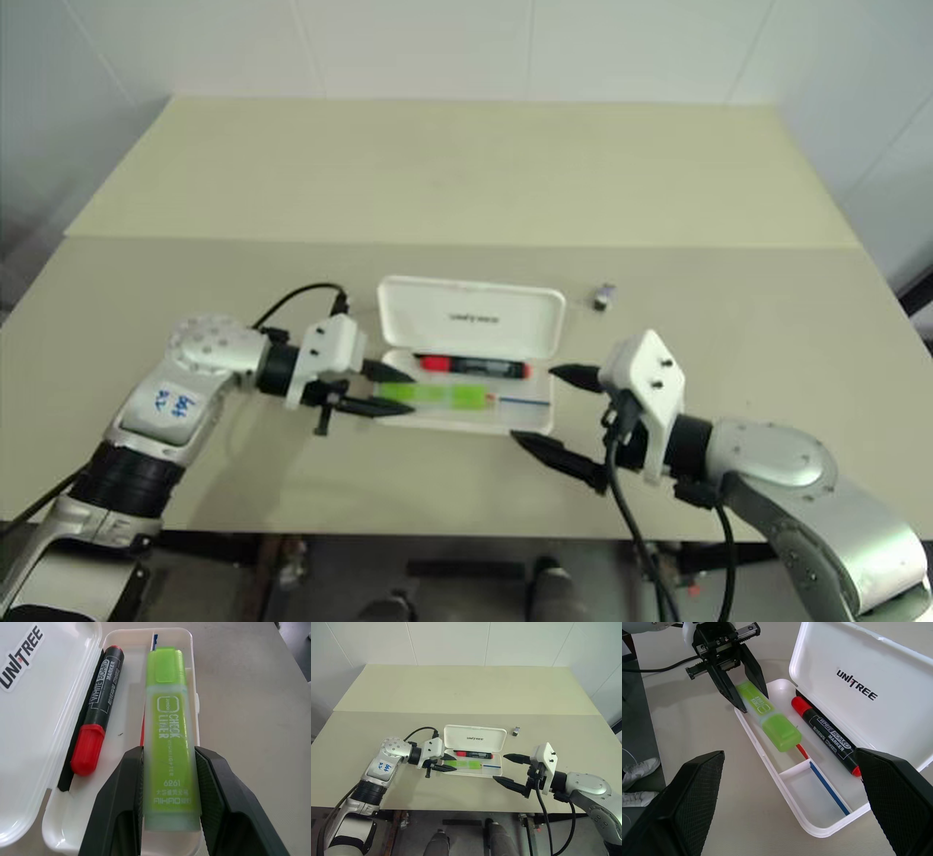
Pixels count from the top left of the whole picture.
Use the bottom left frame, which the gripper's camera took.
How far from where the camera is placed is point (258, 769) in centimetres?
12.1

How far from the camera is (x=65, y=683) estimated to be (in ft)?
0.470

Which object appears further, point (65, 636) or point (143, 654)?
point (143, 654)

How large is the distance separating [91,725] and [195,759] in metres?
0.078

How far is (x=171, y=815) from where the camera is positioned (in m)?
0.077

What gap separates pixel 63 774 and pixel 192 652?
0.491 feet

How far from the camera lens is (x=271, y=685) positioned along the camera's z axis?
15.8cm

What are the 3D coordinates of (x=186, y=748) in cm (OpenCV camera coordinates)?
(1.4, 0.4, 8.7)

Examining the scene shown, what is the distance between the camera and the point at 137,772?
0.237 feet

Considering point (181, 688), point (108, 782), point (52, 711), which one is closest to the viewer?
point (108, 782)

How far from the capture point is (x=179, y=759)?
8.4cm

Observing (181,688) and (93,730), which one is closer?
(181,688)

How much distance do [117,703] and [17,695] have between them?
70 millimetres

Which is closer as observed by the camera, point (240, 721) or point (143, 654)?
point (240, 721)

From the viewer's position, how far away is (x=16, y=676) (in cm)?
11.3

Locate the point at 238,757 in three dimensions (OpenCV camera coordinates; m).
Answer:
(0.056, 0.012, 0.127)

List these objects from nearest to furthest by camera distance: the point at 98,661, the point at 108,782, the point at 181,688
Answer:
the point at 108,782 < the point at 181,688 < the point at 98,661

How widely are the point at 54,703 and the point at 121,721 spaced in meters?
0.048

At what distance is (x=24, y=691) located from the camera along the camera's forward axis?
0.115 m

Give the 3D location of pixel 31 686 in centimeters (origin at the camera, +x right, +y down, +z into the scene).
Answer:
(-7.8, -3.3, 12.0)

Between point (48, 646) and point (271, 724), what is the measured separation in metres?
0.170

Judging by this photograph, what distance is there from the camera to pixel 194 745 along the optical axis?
0.101 m
